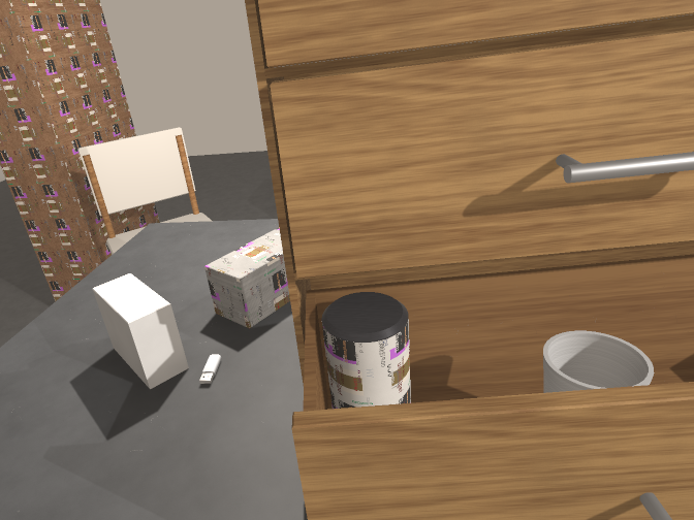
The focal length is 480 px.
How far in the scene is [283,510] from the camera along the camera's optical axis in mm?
370

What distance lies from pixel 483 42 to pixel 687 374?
0.359 metres

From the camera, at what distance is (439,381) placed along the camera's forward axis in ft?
1.536

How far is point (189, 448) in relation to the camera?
42.9cm

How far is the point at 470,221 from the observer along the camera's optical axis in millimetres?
356

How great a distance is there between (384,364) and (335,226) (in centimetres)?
10.7

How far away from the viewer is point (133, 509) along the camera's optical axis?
1.233ft

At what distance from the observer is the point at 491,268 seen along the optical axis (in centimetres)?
58.9

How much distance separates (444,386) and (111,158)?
1.854m

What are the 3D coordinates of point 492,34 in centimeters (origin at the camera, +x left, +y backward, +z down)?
(-8.7, -30.2, -13.6)

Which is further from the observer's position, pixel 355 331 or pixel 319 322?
pixel 319 322

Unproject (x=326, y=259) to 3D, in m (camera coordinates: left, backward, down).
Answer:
(0.015, -0.362, 0.000)

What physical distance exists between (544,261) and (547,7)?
34.7 centimetres

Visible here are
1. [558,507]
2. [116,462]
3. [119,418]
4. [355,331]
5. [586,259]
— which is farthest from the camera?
[586,259]

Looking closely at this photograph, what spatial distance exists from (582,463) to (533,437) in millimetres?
35

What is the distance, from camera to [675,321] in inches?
17.79

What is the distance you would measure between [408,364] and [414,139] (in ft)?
0.557

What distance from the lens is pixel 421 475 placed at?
0.267 meters

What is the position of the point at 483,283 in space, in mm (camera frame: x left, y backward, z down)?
(-115, -423, 20)

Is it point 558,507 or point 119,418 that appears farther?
point 119,418

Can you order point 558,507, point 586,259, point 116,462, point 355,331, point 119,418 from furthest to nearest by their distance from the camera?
point 586,259 > point 119,418 > point 116,462 > point 355,331 > point 558,507

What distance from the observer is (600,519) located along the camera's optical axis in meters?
0.289
